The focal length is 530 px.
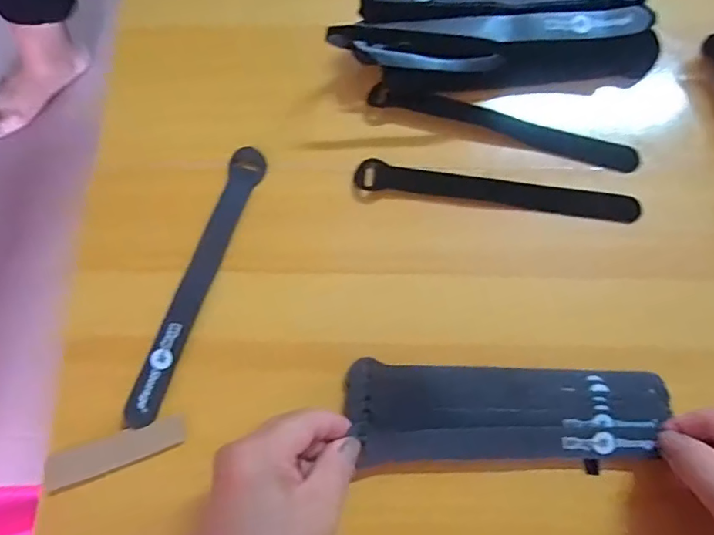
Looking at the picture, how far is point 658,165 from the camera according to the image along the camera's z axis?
0.370 metres

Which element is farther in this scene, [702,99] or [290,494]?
[702,99]

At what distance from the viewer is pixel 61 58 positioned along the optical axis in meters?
0.873

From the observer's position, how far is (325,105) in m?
0.392

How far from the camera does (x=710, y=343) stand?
353 millimetres

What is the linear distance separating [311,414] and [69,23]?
85.8cm

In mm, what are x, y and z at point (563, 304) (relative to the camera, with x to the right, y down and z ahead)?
(143, 26, 367)

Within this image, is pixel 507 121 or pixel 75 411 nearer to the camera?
pixel 75 411

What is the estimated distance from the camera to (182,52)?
16.09 inches

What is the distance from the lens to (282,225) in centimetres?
37.2

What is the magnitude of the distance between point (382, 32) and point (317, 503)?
0.297m

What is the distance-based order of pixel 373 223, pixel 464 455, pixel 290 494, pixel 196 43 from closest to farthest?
pixel 290 494 < pixel 464 455 < pixel 373 223 < pixel 196 43

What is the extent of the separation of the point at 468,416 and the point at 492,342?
5.1 cm

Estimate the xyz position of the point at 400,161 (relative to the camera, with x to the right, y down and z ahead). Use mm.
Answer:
(31, -76, 379)

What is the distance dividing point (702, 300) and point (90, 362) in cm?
41.4

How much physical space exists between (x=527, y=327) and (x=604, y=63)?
0.211 meters

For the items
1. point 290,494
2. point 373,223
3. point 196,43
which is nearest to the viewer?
point 290,494

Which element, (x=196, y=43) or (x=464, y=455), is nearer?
(x=464, y=455)

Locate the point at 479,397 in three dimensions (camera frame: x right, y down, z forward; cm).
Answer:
(8.0, 8.4, 34.2)

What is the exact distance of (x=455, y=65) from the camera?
1.199ft

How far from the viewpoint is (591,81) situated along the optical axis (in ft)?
1.346

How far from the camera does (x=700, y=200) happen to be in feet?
1.189
